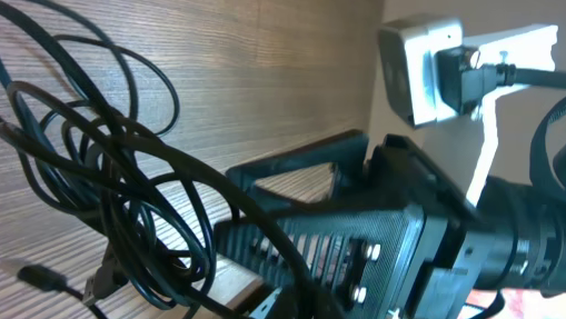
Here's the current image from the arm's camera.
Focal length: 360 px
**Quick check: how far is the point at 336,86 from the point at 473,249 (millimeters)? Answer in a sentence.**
distance from the point at 336,86 to the point at 473,249 is roughly 572 millimeters

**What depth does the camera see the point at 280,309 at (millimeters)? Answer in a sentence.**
The estimated depth of the point at 280,309 from the camera is 74 millimeters.

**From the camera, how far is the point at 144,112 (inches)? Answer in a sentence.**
The point at 144,112 has a depth from the camera of 13.2 inches.

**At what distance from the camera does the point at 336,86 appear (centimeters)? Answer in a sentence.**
In this image, the depth of the point at 336,86 is roughly 67.1 centimeters.

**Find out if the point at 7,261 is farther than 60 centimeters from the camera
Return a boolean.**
False

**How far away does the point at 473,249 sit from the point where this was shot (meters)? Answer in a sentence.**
The point at 473,249 lies at roughly 0.126 meters from the camera.

